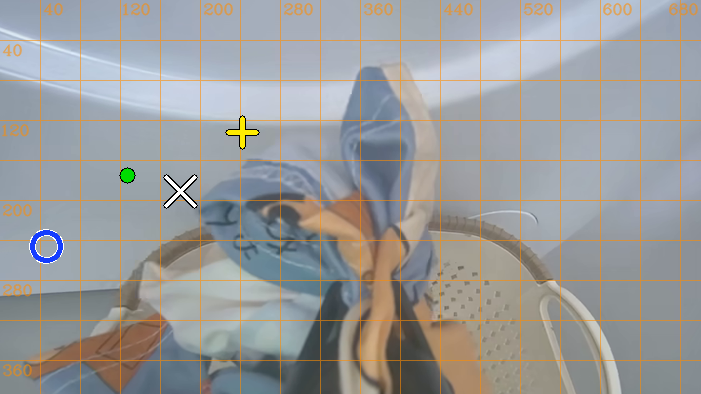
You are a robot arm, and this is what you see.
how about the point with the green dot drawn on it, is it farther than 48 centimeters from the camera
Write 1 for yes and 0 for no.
0
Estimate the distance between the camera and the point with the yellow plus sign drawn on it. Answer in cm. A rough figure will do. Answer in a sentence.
The range from the camera to the point with the yellow plus sign drawn on it is 22 centimeters.
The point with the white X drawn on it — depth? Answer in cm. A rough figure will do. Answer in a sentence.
Looking through the camera, the point with the white X drawn on it is about 25 centimeters away.
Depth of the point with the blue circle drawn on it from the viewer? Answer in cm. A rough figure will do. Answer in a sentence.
The camera's distance to the point with the blue circle drawn on it comes out to 28 centimeters.
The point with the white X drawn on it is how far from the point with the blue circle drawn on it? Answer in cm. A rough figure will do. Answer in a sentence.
The estimated distance from the point with the white X drawn on it to the point with the blue circle drawn on it is 12 centimeters.
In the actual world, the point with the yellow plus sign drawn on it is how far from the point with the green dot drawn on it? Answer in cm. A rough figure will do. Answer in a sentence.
The point with the green dot drawn on it lies at a distance from the point with the yellow plus sign drawn on it of about 8 centimeters.
